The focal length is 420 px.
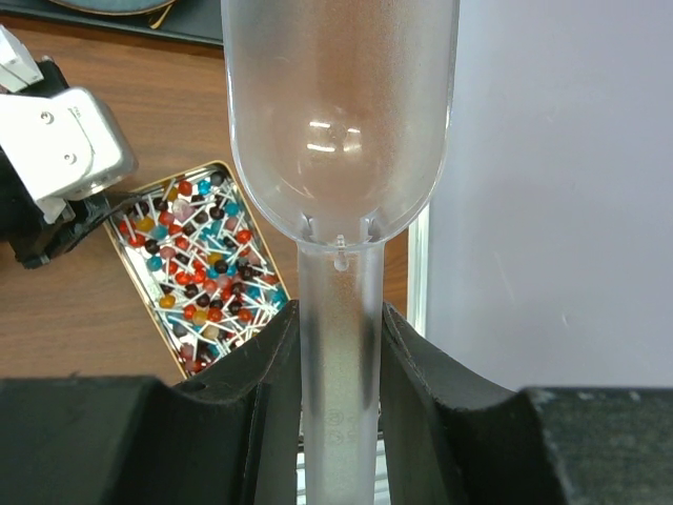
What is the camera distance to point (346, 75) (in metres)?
0.098

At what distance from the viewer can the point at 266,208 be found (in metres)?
0.115

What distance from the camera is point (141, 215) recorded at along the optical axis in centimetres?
37.7

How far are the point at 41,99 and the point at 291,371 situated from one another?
0.171 meters

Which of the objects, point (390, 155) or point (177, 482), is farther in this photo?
point (390, 155)

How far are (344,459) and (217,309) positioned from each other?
0.298 m

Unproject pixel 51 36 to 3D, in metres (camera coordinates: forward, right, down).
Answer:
(0.363, -0.261, -0.198)

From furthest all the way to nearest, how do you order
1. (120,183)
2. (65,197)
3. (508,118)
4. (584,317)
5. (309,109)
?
(508,118) → (120,183) → (584,317) → (65,197) → (309,109)

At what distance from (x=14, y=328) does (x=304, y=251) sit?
37.2 cm

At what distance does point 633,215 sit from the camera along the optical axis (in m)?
0.311

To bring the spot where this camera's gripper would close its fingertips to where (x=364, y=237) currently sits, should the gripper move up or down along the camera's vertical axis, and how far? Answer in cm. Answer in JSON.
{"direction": "up", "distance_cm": 2.4}

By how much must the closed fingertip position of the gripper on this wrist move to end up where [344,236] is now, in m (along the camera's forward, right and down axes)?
(-0.034, 0.001, -0.024)

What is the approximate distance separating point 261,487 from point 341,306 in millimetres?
59

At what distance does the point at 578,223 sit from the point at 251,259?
302mm

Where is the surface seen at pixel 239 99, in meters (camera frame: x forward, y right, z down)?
(0.106, -0.027, -0.041)

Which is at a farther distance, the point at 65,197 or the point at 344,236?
the point at 65,197

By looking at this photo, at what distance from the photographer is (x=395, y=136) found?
10.6 cm

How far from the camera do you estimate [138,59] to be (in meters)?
0.389

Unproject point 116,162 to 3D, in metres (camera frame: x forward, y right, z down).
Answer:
(0.198, -0.111, -0.047)

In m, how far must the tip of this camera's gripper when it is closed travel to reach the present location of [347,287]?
0.031

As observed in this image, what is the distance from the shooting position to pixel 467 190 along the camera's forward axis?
1.624 ft

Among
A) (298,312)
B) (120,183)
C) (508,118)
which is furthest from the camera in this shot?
(508,118)

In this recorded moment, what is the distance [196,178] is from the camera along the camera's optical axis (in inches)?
15.72

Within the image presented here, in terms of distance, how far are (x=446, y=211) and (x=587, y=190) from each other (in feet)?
0.643

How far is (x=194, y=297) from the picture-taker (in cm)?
39.6

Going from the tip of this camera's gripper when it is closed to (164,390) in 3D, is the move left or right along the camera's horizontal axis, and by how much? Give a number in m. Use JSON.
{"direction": "left", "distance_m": 0.016}

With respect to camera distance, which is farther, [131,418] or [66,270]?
[66,270]
